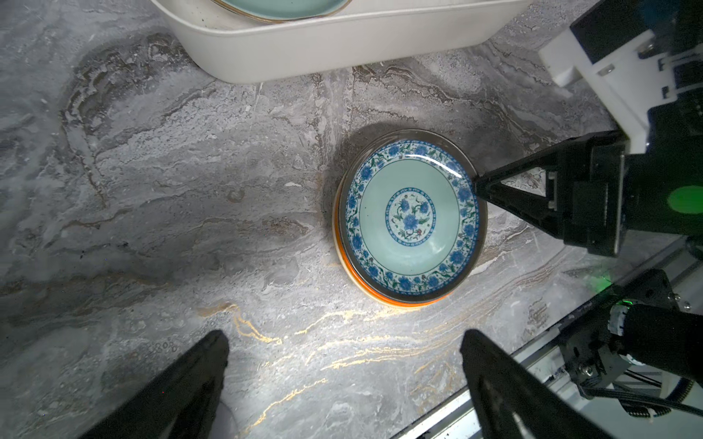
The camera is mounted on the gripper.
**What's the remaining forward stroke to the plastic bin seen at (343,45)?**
18.4 cm.

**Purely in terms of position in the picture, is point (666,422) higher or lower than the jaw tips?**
Lower.

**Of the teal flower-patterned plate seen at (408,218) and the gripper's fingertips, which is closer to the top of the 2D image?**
The teal flower-patterned plate seen at (408,218).

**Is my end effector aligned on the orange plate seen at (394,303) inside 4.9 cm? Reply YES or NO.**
NO.

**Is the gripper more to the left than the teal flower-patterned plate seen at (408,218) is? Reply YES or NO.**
YES.

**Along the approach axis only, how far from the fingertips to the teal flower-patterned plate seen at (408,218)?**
15.5 cm.

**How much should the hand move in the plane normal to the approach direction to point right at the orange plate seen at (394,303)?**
4.6 cm to the right, then 8.7 cm down.

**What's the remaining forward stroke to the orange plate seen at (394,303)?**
10.2 cm.

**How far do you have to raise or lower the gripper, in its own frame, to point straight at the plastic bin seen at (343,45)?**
10.8 cm up.

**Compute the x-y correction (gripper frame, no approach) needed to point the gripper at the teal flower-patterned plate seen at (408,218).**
6.5 cm to the right, then 3.4 cm down.

